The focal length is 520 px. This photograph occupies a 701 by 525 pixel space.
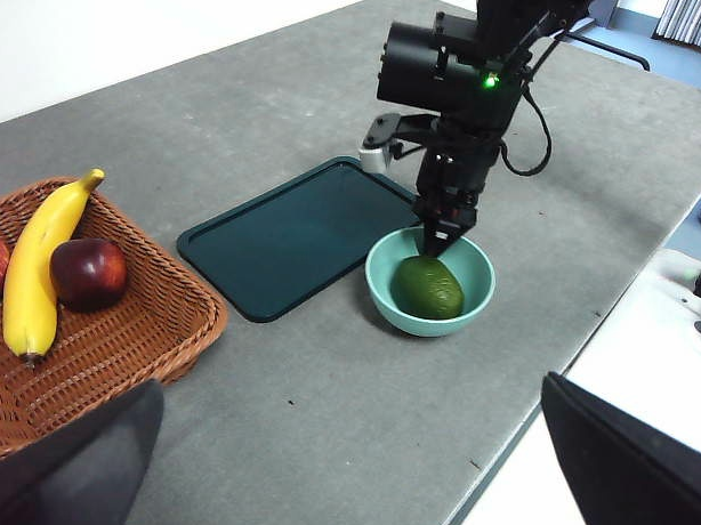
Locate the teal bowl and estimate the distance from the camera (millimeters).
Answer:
(474, 308), 481 millimeters

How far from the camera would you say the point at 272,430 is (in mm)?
428

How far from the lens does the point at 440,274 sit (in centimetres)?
49.2

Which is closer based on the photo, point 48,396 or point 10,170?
point 48,396

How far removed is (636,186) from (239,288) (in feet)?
1.75

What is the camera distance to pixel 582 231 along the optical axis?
622 millimetres

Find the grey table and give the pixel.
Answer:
[322, 390]

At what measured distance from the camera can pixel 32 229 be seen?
0.50 m

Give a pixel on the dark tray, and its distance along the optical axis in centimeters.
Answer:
(288, 233), 59.6 centimeters

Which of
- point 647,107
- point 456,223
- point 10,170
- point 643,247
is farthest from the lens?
point 647,107

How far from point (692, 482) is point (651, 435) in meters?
0.01

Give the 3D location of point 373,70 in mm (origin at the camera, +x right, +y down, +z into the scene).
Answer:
(41, -338, 914)

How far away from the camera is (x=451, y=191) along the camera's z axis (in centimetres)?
47.1

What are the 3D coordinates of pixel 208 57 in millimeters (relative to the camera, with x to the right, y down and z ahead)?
(-251, -363, 925)

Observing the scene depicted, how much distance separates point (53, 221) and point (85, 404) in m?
0.18

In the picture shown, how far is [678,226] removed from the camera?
640mm

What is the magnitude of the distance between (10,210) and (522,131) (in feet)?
2.20

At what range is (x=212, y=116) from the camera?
30.84 inches

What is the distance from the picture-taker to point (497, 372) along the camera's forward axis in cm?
47.7

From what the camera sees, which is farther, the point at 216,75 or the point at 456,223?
the point at 216,75

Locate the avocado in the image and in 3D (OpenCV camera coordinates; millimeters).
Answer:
(427,287), at (72, 23, 484)
